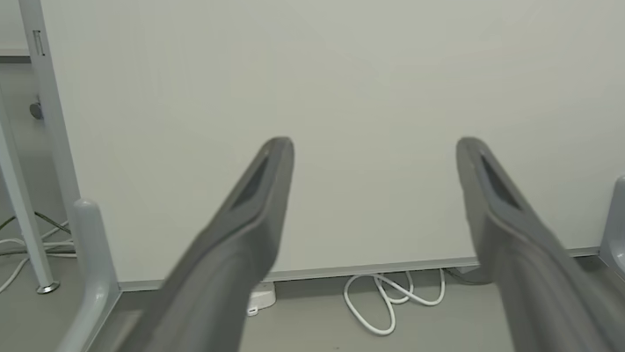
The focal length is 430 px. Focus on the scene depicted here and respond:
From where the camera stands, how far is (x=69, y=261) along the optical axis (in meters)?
1.047

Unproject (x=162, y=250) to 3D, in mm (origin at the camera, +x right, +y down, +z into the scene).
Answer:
(-254, 125, 820)

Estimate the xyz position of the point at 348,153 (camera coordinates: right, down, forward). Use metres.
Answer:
(0.062, -0.038, 0.727)

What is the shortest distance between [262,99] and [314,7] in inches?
6.44

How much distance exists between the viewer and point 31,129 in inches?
71.54

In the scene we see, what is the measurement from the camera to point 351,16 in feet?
2.039

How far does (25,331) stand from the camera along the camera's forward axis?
879mm

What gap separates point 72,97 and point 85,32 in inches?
4.09

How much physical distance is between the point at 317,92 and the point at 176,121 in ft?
0.731

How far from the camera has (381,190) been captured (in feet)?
2.492

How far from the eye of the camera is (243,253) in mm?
85

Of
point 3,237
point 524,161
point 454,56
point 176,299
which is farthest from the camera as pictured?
point 3,237

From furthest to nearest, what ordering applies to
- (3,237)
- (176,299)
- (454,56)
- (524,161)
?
1. (3,237)
2. (524,161)
3. (454,56)
4. (176,299)

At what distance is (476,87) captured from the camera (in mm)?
667

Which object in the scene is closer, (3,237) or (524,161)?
(524,161)

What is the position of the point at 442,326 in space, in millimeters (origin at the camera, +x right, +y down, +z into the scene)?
(239, 274, 794)

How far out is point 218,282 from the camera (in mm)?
78

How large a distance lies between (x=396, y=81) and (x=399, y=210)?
24.3 centimetres

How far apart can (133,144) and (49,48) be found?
0.177 m

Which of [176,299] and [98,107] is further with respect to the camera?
[98,107]

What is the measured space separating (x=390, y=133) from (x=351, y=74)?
122 mm

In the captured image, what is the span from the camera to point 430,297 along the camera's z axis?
2.795 feet
